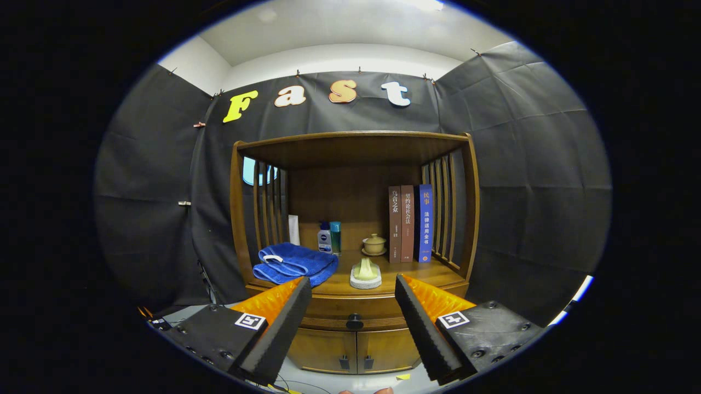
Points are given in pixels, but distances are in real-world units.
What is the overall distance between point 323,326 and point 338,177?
1.895 ft

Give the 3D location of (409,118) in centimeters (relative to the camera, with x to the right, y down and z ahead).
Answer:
(37.3, -66.5, 104.3)

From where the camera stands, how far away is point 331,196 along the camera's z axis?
680 mm

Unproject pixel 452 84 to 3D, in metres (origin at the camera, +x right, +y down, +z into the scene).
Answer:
(0.743, -1.042, 0.897)

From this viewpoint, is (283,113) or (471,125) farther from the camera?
(283,113)

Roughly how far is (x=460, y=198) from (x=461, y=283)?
694mm

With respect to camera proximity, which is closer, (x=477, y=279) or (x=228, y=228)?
(x=477, y=279)

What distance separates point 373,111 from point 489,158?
798mm

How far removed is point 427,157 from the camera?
511mm

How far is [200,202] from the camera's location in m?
0.932

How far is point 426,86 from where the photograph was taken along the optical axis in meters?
1.048

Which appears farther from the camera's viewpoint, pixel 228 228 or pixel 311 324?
pixel 228 228

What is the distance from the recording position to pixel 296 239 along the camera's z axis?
0.608 meters

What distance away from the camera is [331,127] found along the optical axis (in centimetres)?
103.2

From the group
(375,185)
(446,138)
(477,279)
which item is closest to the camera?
(446,138)

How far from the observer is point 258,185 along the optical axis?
0.450 metres

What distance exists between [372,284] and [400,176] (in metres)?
0.473

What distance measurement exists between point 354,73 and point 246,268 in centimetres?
156.4

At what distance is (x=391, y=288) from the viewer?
1.189ft

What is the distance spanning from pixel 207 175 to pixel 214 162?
125 millimetres

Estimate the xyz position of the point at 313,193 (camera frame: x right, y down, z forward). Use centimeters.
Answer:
(-15.9, -4.8, 68.1)

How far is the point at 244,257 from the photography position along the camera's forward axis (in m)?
0.351

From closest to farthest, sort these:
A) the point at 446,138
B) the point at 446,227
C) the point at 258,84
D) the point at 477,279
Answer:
the point at 446,138
the point at 446,227
the point at 477,279
the point at 258,84
